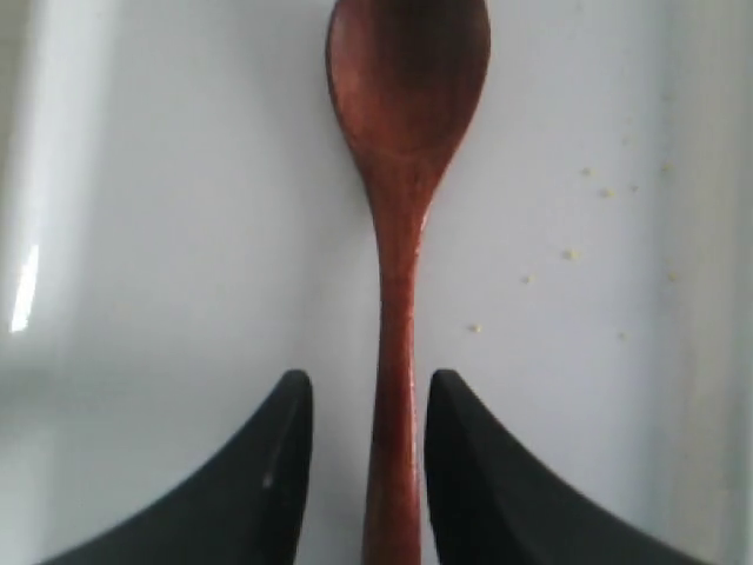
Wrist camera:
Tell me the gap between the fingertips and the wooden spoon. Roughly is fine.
Looks like 9 cm.
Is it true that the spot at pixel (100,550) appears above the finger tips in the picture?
No.
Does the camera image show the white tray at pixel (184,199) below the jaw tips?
No.
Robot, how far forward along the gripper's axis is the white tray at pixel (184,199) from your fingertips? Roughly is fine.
6 cm in the pointing direction.
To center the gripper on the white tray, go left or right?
From what I can see, left.
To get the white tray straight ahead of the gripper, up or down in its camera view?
Head up to aim at the white tray.
